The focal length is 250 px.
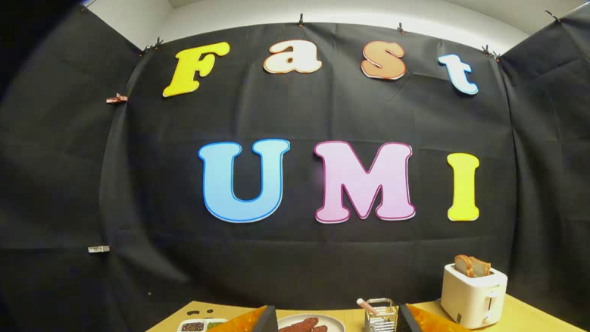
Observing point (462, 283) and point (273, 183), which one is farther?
point (273, 183)

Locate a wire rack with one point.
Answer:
(380, 321)

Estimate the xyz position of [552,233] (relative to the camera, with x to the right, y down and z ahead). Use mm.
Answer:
(1049, 259, 565)

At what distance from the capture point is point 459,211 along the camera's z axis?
29.62 inches

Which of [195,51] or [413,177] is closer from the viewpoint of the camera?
[413,177]

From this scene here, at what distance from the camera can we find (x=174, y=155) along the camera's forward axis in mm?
825

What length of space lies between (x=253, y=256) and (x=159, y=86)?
898mm

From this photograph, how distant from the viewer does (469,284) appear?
40.7cm

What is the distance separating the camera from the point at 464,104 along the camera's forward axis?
2.864 ft

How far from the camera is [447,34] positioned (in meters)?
1.01

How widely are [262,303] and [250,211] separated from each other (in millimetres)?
356

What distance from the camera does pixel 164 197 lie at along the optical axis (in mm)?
797

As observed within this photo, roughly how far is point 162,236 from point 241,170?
1.314 ft

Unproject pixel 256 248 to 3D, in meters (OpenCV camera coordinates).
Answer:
(-0.130, 0.290, 0.740)

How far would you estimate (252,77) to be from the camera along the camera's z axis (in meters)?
0.91

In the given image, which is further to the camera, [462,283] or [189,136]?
[189,136]

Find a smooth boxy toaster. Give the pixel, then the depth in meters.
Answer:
(473, 295), 0.386 meters

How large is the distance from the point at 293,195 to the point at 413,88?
68.3 centimetres

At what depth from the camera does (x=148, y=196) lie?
0.80 metres
